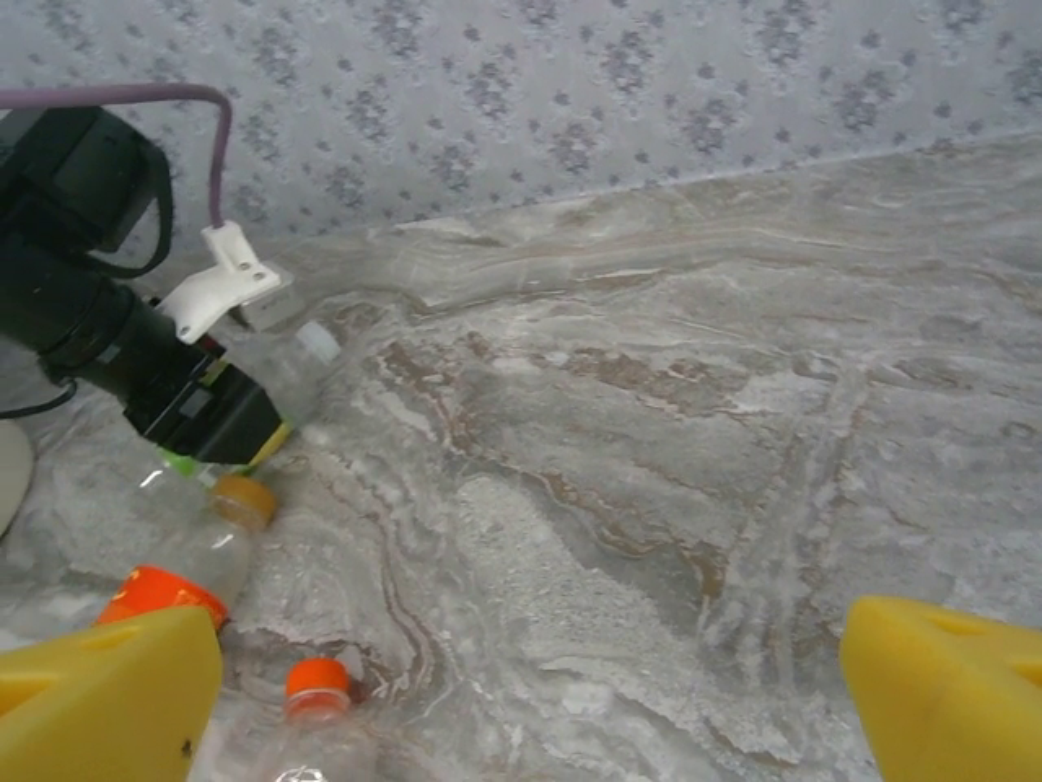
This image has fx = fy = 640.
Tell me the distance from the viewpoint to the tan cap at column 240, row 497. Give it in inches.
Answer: Its depth is about 15.5in.
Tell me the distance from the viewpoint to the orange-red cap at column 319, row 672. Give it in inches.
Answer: Its depth is about 12.3in.
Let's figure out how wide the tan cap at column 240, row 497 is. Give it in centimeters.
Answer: 2.8cm
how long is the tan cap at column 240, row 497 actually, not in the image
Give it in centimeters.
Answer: I make the tan cap at column 240, row 497 about 4.0cm.
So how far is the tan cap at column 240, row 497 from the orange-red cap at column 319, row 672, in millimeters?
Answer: ~132mm
